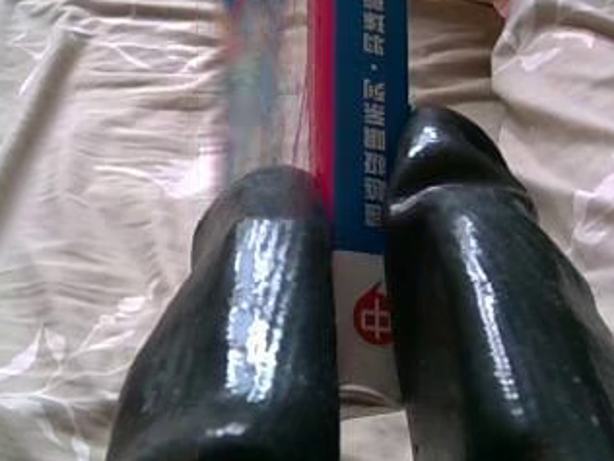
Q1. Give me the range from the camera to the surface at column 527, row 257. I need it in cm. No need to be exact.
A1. 7 centimeters

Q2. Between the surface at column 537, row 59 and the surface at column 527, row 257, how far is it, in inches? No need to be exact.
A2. 22 inches

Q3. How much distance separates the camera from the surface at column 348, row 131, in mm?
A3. 86 millimeters

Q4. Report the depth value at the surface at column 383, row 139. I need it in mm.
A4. 86 millimeters

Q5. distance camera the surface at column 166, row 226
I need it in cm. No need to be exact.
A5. 55 centimeters

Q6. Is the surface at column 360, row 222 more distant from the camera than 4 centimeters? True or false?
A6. true

